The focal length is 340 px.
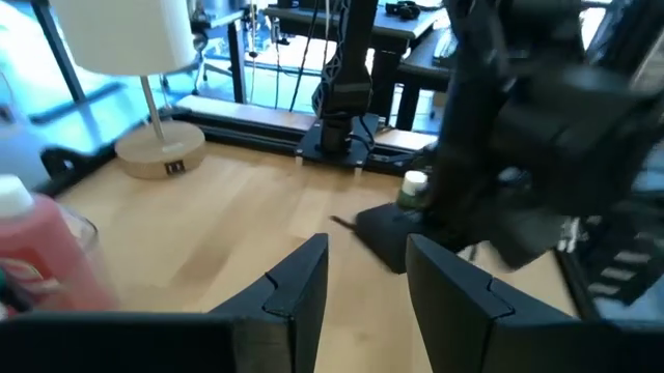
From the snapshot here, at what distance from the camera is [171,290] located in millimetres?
380

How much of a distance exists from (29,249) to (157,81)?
3.197 meters

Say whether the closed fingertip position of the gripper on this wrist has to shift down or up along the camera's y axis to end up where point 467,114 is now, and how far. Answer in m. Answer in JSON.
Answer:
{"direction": "up", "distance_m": 0.070}

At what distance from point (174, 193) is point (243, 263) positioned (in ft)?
0.615

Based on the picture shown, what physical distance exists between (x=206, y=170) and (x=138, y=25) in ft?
0.767

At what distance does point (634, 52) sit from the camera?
15.61 inches

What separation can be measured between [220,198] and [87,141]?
7.161 feet

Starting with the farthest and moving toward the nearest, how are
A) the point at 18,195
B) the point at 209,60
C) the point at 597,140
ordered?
the point at 209,60 > the point at 18,195 > the point at 597,140

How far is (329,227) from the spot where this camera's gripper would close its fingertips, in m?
0.372

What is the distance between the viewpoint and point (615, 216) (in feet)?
1.751

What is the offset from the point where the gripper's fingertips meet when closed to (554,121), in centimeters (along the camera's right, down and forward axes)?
(11.4, -5.8, 7.9)

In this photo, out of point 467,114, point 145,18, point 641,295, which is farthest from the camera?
point 641,295

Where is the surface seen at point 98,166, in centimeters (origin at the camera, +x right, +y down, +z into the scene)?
(-39.0, -3.9, 54.7)

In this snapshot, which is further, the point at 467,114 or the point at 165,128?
the point at 165,128

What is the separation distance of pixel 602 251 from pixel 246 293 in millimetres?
693

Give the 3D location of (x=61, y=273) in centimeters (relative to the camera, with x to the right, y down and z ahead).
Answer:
(-23.9, 7.3, 29.0)

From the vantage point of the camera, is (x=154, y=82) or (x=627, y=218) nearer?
(x=627, y=218)

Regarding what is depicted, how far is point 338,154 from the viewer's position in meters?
0.590

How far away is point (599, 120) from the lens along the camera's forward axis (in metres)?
0.176

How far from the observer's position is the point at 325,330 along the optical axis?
14.01 inches

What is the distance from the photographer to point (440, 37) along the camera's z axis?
1.061 metres

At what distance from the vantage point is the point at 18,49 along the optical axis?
10.468 feet

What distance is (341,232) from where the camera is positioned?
47.3 cm

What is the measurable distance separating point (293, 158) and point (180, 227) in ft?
0.774

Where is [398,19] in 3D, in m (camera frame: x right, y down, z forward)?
(0.181, -0.486, 0.950)

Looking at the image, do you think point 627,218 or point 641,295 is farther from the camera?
point 641,295

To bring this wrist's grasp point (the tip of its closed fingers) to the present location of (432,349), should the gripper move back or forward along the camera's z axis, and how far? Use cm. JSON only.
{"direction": "back", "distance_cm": 2.5}
